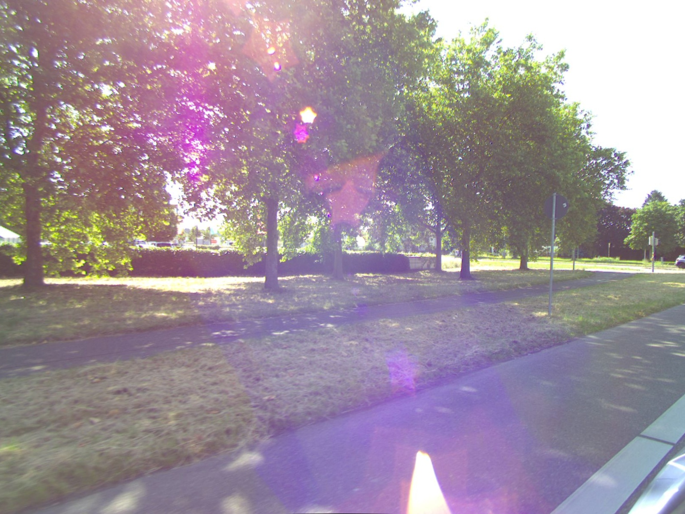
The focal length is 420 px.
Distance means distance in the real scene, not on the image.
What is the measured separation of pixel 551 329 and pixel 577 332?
1.72 feet

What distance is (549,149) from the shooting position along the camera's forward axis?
2044 centimetres

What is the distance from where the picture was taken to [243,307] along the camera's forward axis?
11.7 meters

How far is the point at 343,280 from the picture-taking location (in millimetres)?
25656

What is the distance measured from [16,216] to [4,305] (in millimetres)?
9708

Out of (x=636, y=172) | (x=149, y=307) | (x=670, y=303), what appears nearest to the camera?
(x=149, y=307)

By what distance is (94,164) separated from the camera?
10751 millimetres

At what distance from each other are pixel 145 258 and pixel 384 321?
22.3 m

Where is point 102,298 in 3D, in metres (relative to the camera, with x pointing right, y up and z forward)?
(-7.62, -1.27, 13.50)

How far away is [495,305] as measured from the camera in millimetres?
12198

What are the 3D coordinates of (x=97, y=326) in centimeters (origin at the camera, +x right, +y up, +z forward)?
(-470, -128, 816)

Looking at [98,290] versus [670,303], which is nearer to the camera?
[670,303]

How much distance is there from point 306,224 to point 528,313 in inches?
797

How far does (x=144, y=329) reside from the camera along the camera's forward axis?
844 cm

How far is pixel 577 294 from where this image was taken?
14974 millimetres

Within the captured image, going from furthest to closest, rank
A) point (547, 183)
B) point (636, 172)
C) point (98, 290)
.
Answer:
point (636, 172) > point (547, 183) > point (98, 290)

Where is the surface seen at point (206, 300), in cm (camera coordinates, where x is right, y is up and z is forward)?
(-445, -135, 1385)

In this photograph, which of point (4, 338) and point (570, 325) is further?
point (570, 325)

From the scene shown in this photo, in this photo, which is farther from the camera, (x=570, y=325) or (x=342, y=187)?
(x=342, y=187)

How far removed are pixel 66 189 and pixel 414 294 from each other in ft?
38.2

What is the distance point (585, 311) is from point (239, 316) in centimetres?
869

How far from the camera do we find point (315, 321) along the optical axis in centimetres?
972

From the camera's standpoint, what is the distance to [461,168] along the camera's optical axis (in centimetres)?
2576
